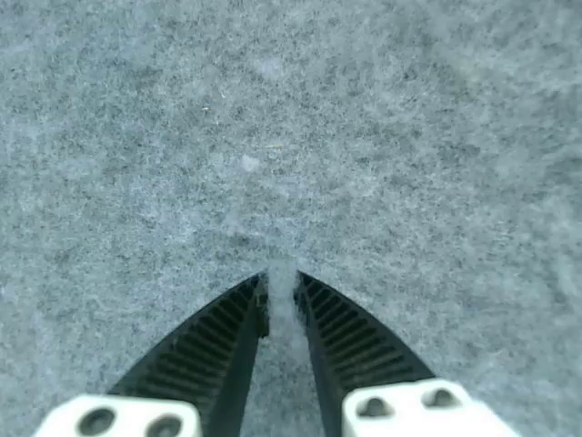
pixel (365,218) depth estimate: 13.0 centimeters
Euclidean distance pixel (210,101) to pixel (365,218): 6.7 centimeters
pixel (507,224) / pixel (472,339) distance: 3.6 centimeters
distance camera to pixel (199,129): 14.3 centimeters
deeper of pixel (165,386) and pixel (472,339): pixel (472,339)
